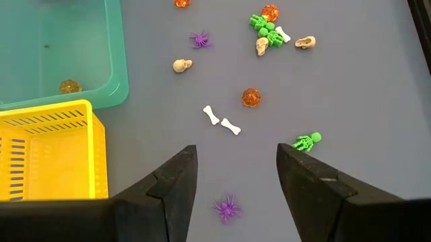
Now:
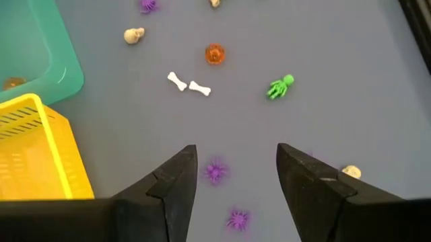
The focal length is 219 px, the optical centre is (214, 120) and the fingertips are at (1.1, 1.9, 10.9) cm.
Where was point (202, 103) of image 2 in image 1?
[230, 140]
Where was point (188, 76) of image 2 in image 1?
[222, 113]
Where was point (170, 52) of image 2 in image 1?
[211, 87]
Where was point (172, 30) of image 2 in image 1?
[217, 68]
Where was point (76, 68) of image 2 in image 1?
[125, 86]
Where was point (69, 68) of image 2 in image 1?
[120, 85]
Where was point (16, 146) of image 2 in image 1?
[52, 140]
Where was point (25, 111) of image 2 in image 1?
[74, 113]
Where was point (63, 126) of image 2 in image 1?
[100, 132]
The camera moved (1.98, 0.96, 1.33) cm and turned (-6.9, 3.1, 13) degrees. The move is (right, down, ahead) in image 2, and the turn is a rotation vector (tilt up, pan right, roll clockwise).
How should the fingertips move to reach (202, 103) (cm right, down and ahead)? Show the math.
Same point in image 1: (230, 140)
Lens distortion: small
Without the rotation = (230, 140) rotated by (6.9, -3.1, -13) degrees = (219, 111)
Disparity in x = 219 - 202 = 17 px
Pixels from centre = 219 - 214 = 5 px
Depth = (focal length * move right - pixels from centre * move ahead) / disparity = (219 * 1.98 - 5 * 1.33) / 17 = (433.62 - 6.65) / 17 = 426.97 / 17 = 25.1 cm
Right of the camera = (x - centre x) * depth / focal length = (202 - 214) * 25.1 / 219 = -1.4 cm
Down from the camera = (y - centre y) * depth / focal length = (103 - 120) * 25.1 / 219 = -1.9 cm
Offset = (right, down, depth) - fingertips = (-1.4, -1.9, 25.1) - (1.1, 1.9, 10.9) = (-2.5, -3.8, 14.2) cm
Between the fingers? no
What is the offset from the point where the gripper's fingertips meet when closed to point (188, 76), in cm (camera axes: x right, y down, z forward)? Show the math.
Same point in image 1: (222, 113)
Lens distortion: small
Without the rotation = (222, 113) rotated by (6.9, -3.1, -13) degrees = (205, 86)
Disparity in x = 205 - 188 = 17 px
Pixels from centre = 205 - 214 = -9 px
Depth = (focal length * move right - pixels from centre * move ahead) / disparity = (219 * 1.98 - (-9) * 1.33) / 17 = (433.62 - (-11.97)) / 17 = 445.59 / 17 = 26.2 cm
Right of the camera = (x - centre x) * depth / focal length = (188 - 214) * 26.2 / 219 = -3.1 cm
Down from the camera = (y - centre y) * depth / focal length = (76 - 120) * 26.2 / 219 = -5.3 cm
Offset = (right, down, depth) - fingertips = (-3.1, -5.3, 26.2) - (1.1, 1.9, 10.9) = (-4.2, -7.2, 15.3) cm
Between the fingers? no
